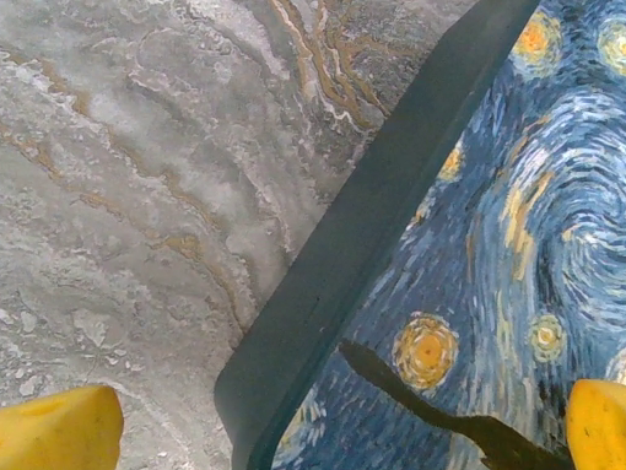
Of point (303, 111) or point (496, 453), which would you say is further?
point (303, 111)

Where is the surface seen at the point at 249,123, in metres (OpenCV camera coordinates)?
(-0.021, -0.037, 0.158)

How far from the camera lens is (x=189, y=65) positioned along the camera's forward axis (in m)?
0.154

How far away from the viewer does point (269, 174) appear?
158 millimetres

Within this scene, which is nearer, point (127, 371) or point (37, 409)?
point (37, 409)

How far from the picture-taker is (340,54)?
0.171 meters

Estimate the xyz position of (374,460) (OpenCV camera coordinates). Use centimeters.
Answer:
(1.0, 3.8, 8.0)

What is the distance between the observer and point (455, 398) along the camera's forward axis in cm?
8.6

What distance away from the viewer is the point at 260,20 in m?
0.163

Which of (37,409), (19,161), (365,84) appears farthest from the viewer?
(365,84)

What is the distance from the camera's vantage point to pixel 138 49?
149 mm

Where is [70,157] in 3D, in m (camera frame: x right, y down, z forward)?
(-0.070, -0.022, 0.140)

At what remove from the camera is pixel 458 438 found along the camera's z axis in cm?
8.5

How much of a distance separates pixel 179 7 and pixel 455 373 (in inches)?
5.43

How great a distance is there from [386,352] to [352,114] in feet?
0.353

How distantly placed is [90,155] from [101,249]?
0.028 m

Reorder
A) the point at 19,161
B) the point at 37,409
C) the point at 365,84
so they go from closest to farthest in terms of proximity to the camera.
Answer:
the point at 37,409 < the point at 19,161 < the point at 365,84

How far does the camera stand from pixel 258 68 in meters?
0.161

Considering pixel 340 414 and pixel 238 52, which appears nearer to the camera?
pixel 340 414

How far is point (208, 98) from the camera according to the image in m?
0.155

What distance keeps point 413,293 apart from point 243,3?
124 mm

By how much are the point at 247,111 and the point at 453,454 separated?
0.118 meters

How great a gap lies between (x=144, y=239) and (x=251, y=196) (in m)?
0.035
